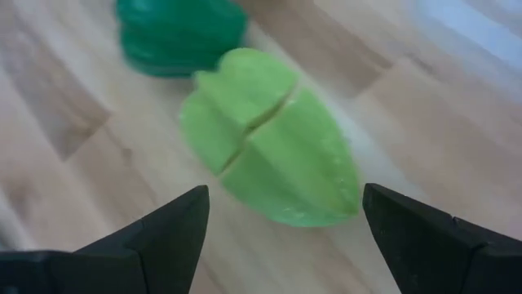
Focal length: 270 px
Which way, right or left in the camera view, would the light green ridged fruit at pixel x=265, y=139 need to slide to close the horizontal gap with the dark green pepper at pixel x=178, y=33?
left

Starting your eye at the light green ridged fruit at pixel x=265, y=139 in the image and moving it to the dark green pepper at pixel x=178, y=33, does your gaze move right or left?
left

